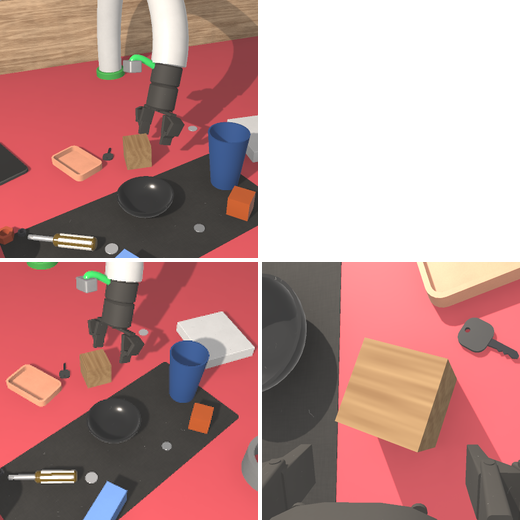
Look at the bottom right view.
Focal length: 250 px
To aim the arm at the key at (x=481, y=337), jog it 2 inches to the right and 3 inches up.
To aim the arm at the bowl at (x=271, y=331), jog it 5 inches to the left and 3 inches up.
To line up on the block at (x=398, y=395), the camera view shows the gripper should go up.
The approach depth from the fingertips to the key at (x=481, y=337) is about 2 inches.
